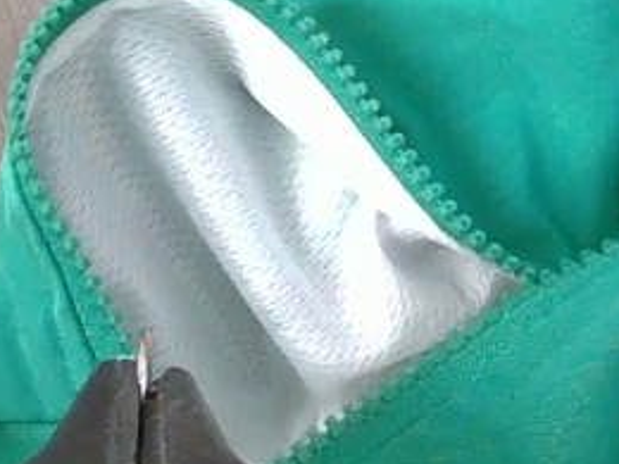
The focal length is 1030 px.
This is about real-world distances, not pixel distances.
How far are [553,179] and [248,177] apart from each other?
0.176 ft

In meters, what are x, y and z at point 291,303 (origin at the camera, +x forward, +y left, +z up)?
(0.189, 0.004, -0.013)

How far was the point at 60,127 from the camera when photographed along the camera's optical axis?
161mm

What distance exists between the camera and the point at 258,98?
0.583 feet

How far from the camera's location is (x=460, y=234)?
18.1 centimetres

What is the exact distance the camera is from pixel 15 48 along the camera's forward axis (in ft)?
1.250

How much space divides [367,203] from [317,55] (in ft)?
0.095

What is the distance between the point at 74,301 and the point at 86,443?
57mm

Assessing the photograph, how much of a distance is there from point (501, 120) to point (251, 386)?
0.066 meters

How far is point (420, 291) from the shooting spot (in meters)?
0.189

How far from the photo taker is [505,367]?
0.153 metres

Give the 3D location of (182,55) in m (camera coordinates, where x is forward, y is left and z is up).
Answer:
(0.170, 0.021, 0.029)

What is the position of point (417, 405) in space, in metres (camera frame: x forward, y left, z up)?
(0.154, -0.015, -0.025)

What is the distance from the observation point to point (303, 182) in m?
0.185

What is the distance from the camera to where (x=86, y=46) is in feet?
0.530

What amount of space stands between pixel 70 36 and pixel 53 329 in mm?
47

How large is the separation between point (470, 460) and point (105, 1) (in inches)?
3.49

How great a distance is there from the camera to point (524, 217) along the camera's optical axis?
0.631ft
